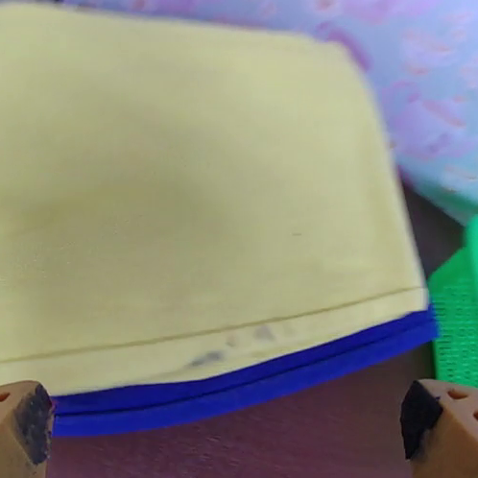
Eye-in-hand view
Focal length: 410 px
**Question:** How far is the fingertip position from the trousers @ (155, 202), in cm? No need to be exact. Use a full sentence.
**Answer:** The straight-line distance between the gripper tips and the trousers is 15 centimetres.

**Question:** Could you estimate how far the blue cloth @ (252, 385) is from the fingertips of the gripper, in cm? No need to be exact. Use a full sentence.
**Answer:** The blue cloth lies roughly 16 centimetres from the fingertips.

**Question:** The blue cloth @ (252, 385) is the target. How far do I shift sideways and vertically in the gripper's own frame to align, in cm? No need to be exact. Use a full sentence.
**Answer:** Aligning the claw with the blue cloth @ (252, 385) in the end effector's frame takes 1 centimetre right and 12 centimetres down.

